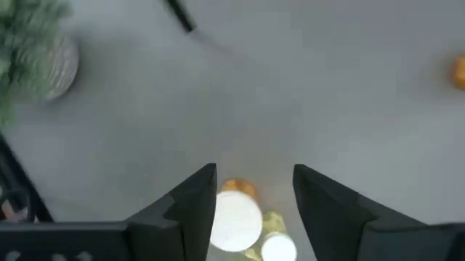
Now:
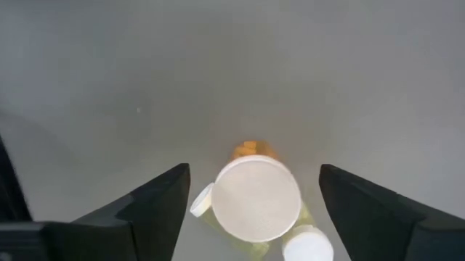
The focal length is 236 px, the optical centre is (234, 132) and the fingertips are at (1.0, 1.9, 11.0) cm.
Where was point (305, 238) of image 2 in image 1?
[274, 240]
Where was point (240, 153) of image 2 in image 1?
[223, 189]
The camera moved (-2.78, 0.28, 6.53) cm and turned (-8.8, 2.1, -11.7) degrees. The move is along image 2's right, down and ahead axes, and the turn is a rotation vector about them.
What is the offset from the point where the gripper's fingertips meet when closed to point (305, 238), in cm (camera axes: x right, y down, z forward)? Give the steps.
Same point in image 1: (274, 240)
Lens distortion: small
With the camera's turn undone = (274, 240) rotated by (8.8, -2.1, 11.7) degrees = (245, 203)
Shift in x = 245 - 305 = -60 px
Pixels from centre = 245 - 234 = 11 px
Depth = (focal length × move right - pixels from centre × move ahead) / shift = (236 × (-2.78) - 11 × 6.53) / (-60) = (-656.08 - 71.83) / (-60) = -727.91 / (-60) = 12.1 cm
Right of the camera = (x - centre x) × depth / focal length = (305 - 234) × 12.1 / 236 = 3.6 cm
Down from the camera = (y - centre y) × depth / focal length = (238 - 132) × 12.1 / 236 = 5.4 cm
From the fingertips = (right, down, depth) - fingertips = (3.6, 5.4, 12.1) - (1.0, 1.9, 11.0) = (2.6, 3.5, 1.1) cm
Between the fingers? no
